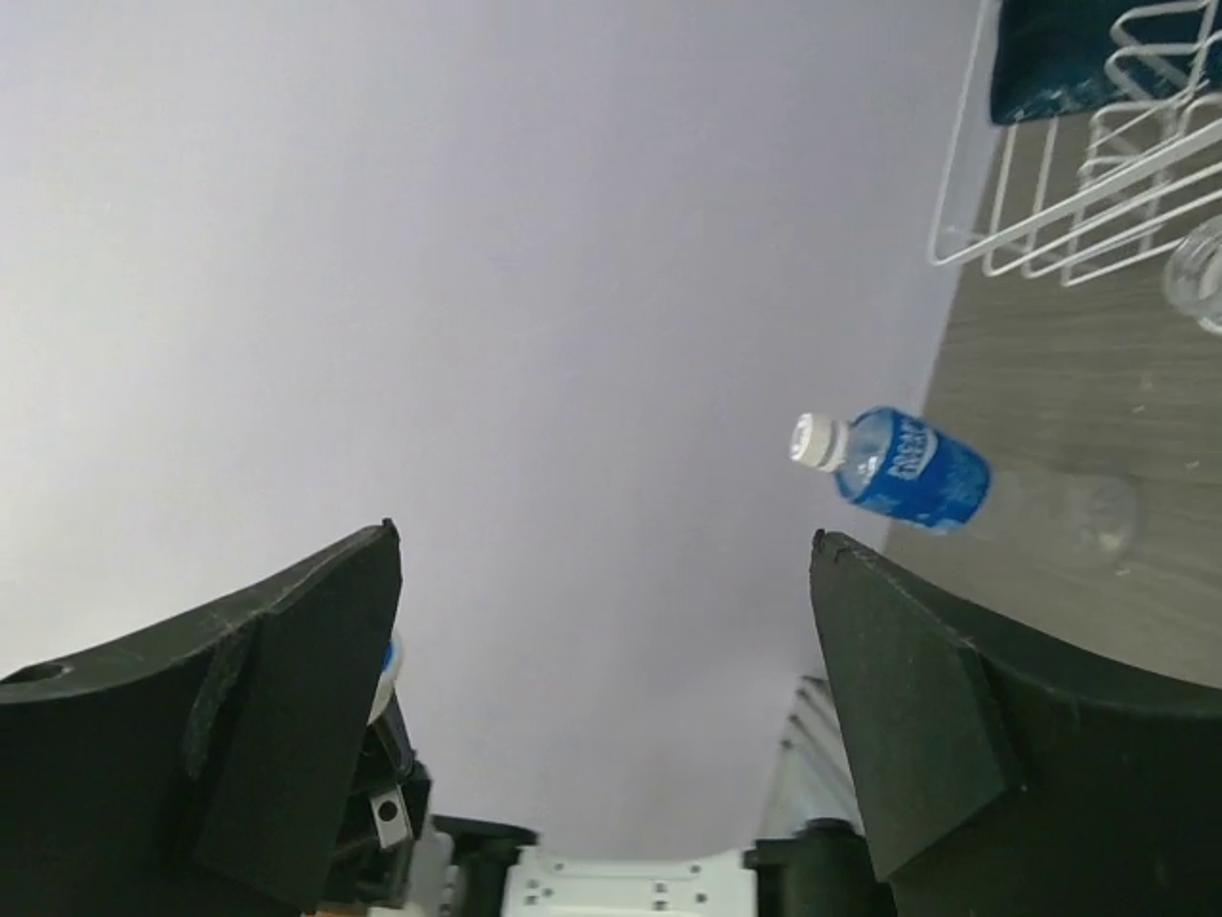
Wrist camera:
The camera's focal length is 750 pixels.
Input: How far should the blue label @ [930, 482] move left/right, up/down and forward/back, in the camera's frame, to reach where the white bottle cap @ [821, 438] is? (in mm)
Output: left by 57 millimetres, then up by 24 millimetres, then forward by 11 millimetres
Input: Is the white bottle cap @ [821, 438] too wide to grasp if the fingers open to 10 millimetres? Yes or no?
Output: yes
